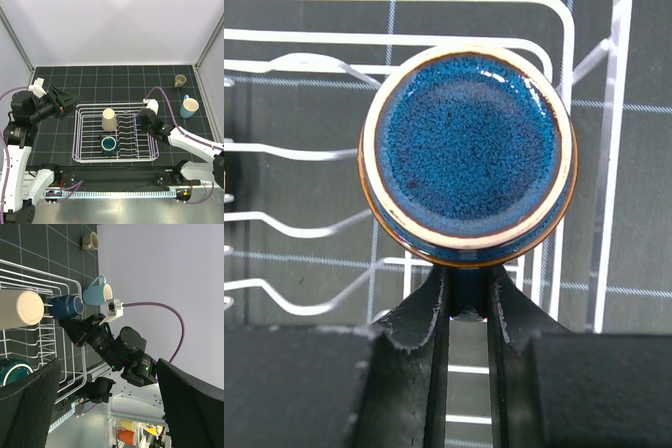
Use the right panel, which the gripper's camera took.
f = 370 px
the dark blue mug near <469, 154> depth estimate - 103mm
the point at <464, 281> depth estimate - 121mm
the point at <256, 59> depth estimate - 230mm
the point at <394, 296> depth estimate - 229mm
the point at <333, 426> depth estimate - 33mm
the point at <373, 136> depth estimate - 105mm
